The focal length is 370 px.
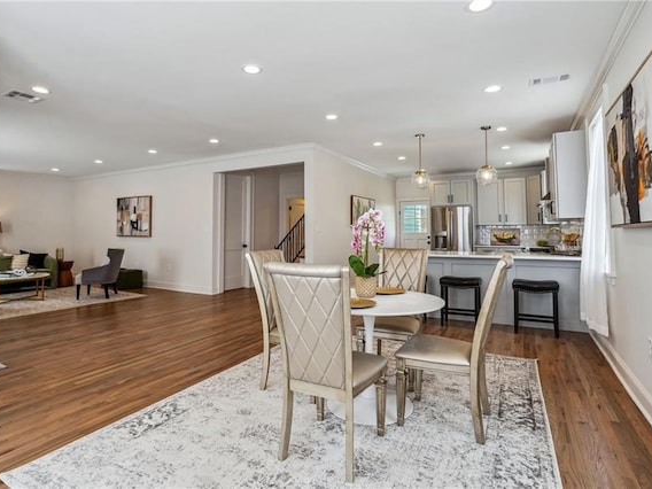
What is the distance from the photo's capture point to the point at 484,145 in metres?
5.88

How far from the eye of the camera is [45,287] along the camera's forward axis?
7324mm

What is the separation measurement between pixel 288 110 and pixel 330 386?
3.30 m

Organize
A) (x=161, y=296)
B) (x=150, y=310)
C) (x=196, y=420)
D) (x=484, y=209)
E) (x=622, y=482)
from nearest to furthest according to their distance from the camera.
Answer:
(x=622, y=482) < (x=196, y=420) < (x=150, y=310) < (x=161, y=296) < (x=484, y=209)

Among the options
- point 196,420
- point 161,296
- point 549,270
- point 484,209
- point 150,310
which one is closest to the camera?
point 196,420

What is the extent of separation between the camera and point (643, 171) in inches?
86.1

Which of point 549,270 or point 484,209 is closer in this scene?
point 549,270

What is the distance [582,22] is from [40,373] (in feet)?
15.7

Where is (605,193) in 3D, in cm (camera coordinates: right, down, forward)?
(240, -44, 326)

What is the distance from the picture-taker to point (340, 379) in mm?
1725

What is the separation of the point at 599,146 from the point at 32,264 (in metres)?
9.54

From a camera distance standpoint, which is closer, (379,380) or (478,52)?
(379,380)

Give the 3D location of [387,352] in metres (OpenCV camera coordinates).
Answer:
(0.57, 1.02, 3.49)

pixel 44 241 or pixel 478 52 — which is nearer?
pixel 478 52

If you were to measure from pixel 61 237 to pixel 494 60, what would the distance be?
9917 millimetres

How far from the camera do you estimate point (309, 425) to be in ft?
7.13

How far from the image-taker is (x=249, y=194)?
7895 millimetres

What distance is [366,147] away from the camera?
19.7 ft

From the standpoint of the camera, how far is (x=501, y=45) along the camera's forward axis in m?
2.80

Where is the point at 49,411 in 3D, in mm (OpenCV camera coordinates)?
(-1772, 1071, 2302)

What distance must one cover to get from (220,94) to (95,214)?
262 inches

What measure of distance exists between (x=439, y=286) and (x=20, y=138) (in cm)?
642

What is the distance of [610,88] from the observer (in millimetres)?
3044
